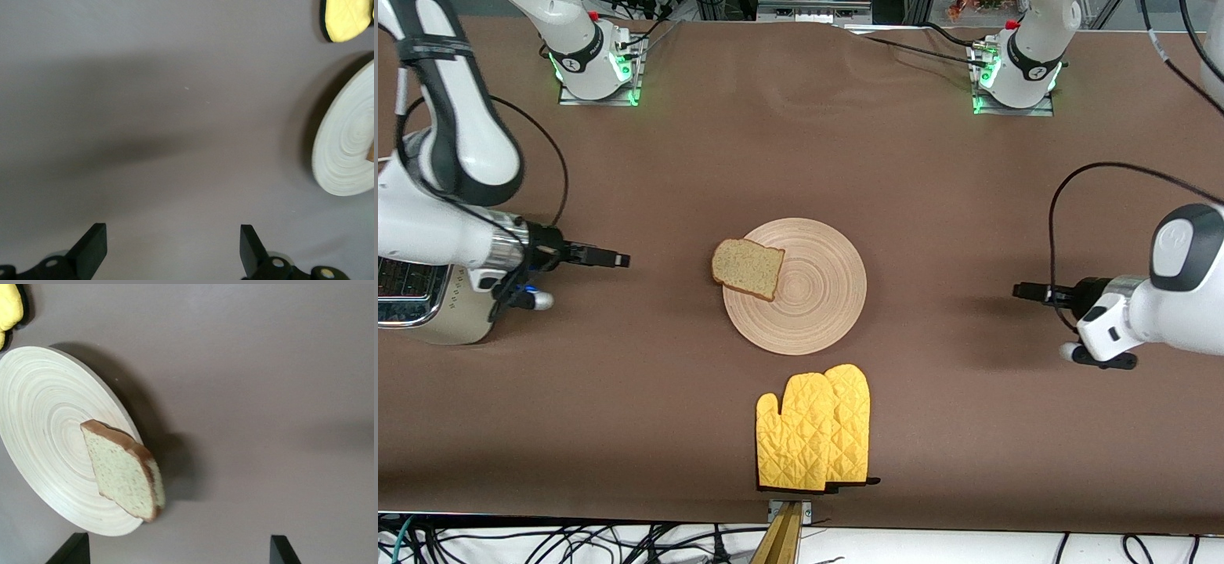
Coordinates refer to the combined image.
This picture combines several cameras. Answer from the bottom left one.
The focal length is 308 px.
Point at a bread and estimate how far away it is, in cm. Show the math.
Position in the image: (125, 472)
Opposite edges: (113, 427), (140, 518)
Apparent size = √((140 − 113)² + (518 − 427)²) = 95 px
Real size ≈ 11.7 cm
Depth = focal length × real size / apparent size = 308 × 11.7 / 95 = 37.9 cm
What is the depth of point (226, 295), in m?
0.28
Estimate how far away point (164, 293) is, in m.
0.31
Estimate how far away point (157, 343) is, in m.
0.34
